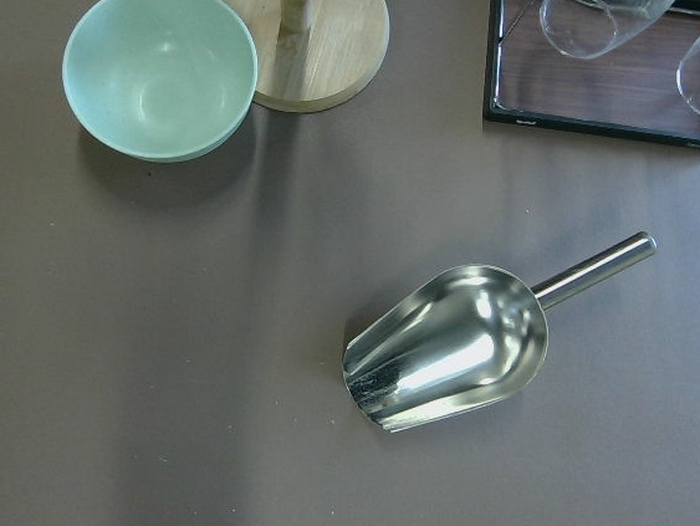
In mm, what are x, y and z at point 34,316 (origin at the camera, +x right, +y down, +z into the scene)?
(-233, 39, 420)

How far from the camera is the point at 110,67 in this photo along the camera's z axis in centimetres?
42.6

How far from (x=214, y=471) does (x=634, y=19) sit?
17.10 inches

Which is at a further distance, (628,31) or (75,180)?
(75,180)

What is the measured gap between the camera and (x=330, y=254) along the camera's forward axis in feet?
1.472

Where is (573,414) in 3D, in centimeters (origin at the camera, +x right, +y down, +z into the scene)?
(17.2, 11.6, 44.7)

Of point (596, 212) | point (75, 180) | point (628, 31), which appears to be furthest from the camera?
point (596, 212)

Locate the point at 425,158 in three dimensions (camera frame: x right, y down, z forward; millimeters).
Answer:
(62, -85, 469)

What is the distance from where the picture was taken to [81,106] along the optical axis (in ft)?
1.301

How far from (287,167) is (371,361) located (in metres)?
0.166

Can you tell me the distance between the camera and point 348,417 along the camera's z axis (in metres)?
0.431

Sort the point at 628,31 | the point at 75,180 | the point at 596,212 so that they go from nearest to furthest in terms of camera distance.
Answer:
1. the point at 628,31
2. the point at 75,180
3. the point at 596,212

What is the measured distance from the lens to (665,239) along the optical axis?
0.477m

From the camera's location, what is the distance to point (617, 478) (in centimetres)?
44.3

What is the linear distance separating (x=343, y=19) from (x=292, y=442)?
33.8 cm

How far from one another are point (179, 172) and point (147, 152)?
3.3cm

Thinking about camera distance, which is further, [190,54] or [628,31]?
[190,54]

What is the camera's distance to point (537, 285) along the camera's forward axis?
419mm

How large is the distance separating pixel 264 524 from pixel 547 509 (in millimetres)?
210

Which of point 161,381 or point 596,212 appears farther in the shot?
point 596,212

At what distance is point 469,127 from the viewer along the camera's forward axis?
476mm

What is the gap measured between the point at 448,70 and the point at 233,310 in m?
0.266

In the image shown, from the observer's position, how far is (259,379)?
42.9 cm
